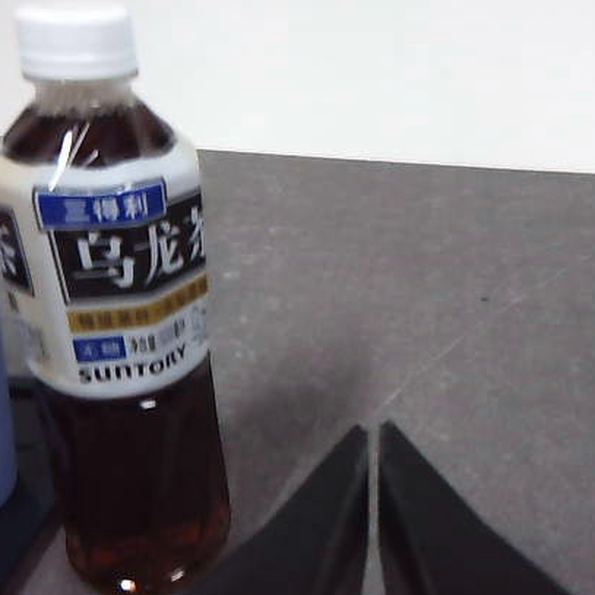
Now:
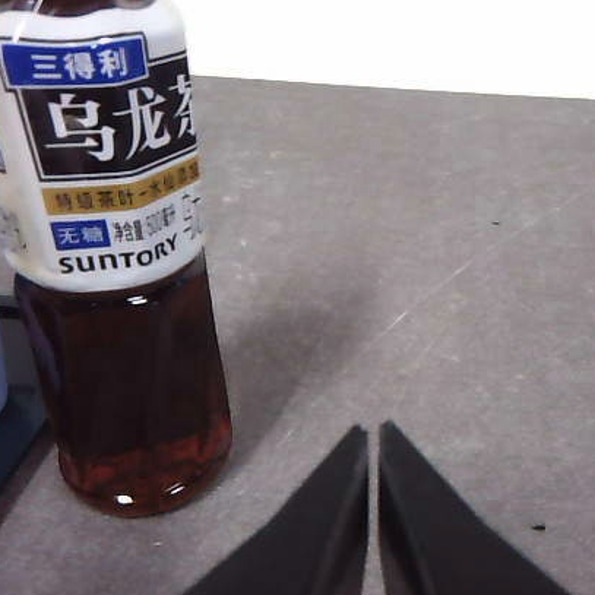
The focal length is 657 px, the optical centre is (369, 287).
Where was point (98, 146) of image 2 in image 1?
[120, 275]
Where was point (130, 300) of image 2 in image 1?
[142, 404]
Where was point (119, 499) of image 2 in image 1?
[122, 584]
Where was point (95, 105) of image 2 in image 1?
[119, 241]
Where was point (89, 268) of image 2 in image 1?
[106, 377]
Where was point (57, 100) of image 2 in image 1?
[85, 238]
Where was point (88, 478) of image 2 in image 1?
[94, 563]
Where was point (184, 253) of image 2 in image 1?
[192, 359]
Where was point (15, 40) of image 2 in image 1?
[50, 190]
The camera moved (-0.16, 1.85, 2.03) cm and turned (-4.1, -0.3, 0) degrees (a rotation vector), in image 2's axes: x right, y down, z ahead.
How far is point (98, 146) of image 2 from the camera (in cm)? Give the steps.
Same point in image 1: (120, 275)
Lens distortion: small
With the camera's turn undone = (120, 275) rotated by (4.1, 0.3, 0) degrees = (123, 228)
Shift in y = 228 - 146 = 82 px
Pixels from centre = 228 - 287 = -59 px
Depth = (focal length · move down - pixels from centre · move ahead) / shift = (657 · 1.85 - (-59) · 2.03) / 82 = (1215.45 - (-119.77)) / 82 = 1335.22 / 82 = 16.3 cm
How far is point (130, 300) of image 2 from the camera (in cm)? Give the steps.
Same point in image 1: (142, 404)
Lens distortion: small
With the camera's turn undone = (142, 404) rotated by (4.1, 0.3, 0) degrees = (148, 356)
Shift in y = 356 - 300 = 56 px
Pixels from centre = 356 - 287 = 69 px
Depth = (focal length · move down - pixels from centre · move ahead) / shift = (657 · 1.85 - 69 · 2.03) / 56 = (1215.45 - 140.07) / 56 = 1075.38 / 56 = 19.2 cm
